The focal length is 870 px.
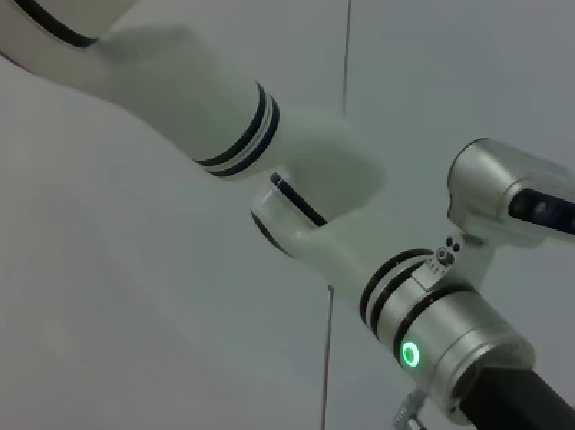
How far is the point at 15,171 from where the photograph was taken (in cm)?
76.3

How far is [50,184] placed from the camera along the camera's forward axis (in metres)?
0.764

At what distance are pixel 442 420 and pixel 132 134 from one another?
0.378m

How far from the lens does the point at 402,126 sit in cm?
75.5

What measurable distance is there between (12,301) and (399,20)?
1.352 feet

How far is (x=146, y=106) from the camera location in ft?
1.517

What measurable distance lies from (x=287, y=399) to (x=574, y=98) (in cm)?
37.1

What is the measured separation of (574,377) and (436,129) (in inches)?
10.37

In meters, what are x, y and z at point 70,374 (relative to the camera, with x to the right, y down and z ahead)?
(-0.190, 0.141, 0.777)

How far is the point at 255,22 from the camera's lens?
742 mm

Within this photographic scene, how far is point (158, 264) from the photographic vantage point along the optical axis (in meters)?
0.771

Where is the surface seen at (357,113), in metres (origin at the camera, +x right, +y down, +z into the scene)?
(0.061, -0.087, 0.752)

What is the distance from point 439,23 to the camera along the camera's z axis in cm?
74.8

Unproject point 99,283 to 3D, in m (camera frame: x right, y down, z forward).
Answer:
(-0.163, 0.060, 0.771)

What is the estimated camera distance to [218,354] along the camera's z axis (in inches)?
30.63

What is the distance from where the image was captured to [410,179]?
0.761 meters

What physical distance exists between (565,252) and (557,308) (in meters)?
0.052

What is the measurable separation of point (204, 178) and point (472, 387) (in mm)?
369
